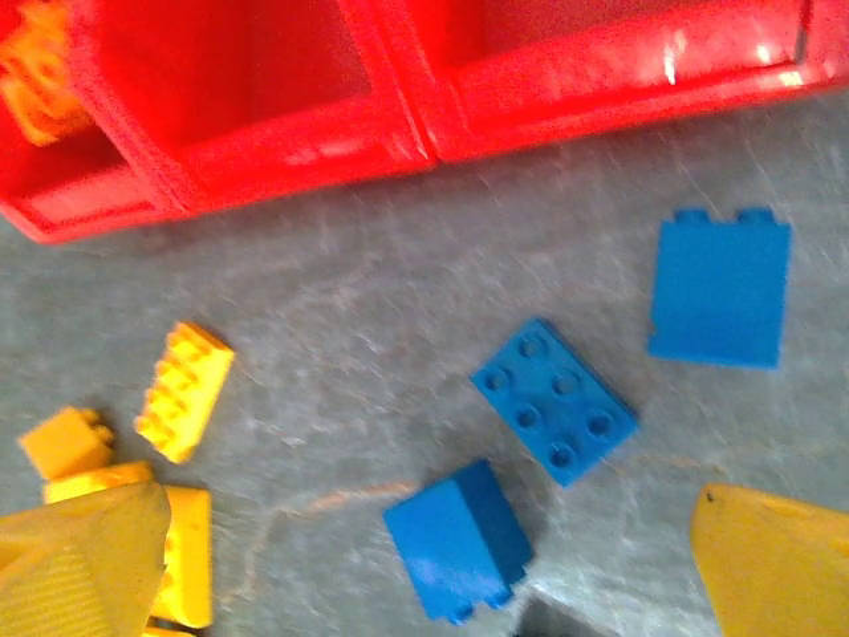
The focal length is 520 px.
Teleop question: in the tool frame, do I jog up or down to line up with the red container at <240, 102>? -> The gripper should go up.
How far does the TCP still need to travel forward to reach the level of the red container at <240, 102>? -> About 7.8 in along the axis.
